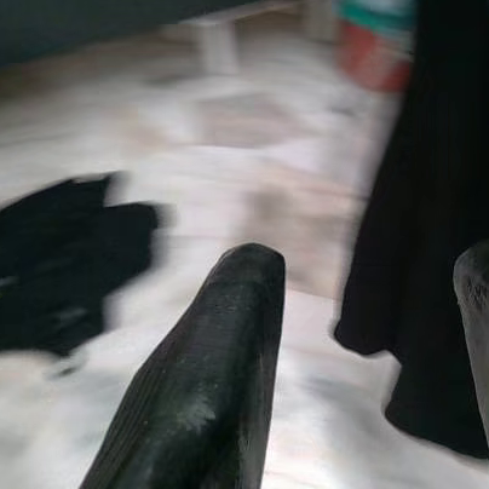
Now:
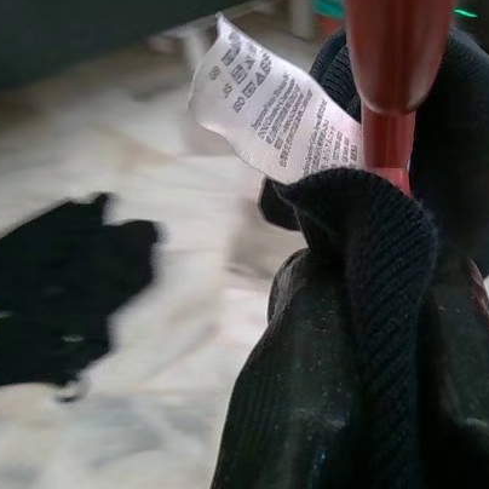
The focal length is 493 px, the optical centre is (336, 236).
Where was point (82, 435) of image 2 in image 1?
[75, 408]
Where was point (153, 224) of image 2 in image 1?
[156, 209]
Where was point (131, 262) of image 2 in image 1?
[136, 242]
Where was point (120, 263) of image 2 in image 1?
[125, 242]
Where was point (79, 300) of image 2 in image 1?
[82, 276]
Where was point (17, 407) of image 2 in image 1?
[12, 375]
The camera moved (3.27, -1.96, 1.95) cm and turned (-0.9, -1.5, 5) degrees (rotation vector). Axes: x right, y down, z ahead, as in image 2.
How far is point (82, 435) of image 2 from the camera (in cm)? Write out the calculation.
Same point in image 1: (75, 408)
Lens distortion: small
Corrected for the turn = (75, 408) rotated by (0.9, 1.5, -5) degrees = (108, 418)
Shift in x = 108 − 82 = 26 px
Pixels from centre = 108 − 336 = -228 px
Depth = (focal length × move right − pixels from centre × move ahead) ÷ shift = (493 × 3.27 − (-228) × 1.95) ÷ 26 = (1612.11 − (-444.6)) ÷ 26 = 2056.71 ÷ 26 = 79.1 cm
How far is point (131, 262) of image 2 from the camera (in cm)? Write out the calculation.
Same point in image 1: (136, 242)
Lens distortion: small
Corrected for the turn = (136, 242) rotated by (0.9, 1.5, -5) degrees = (152, 251)
Shift in x = 152 − 131 = 21 px
Pixels from centre = 152 − 336 = -184 px
Depth = (focal length × move right − pixels from centre × move ahead) ÷ shift = (493 × 3.27 − (-184) × 1.95) ÷ 21 = (1612.11 − (-358.8)) ÷ 21 = 1970.91 ÷ 21 = 93.9 cm
